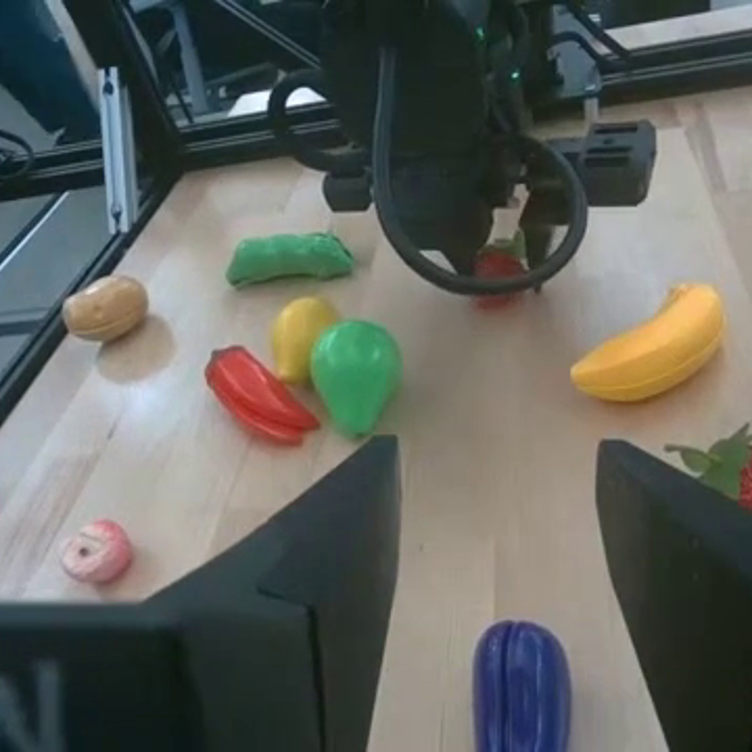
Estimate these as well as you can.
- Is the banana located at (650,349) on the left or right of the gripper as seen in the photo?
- Right
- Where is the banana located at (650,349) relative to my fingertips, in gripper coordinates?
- Right by 9.4 cm / down by 5.0 cm / forward by 22.0 cm
